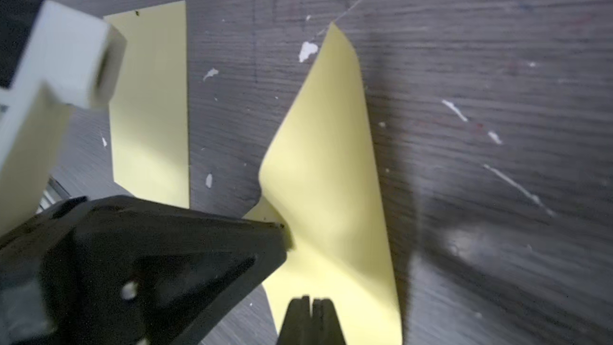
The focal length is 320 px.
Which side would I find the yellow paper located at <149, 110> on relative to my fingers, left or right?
left

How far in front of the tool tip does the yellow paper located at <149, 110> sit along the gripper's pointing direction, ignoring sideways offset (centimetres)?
16.6

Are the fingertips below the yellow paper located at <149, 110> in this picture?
yes

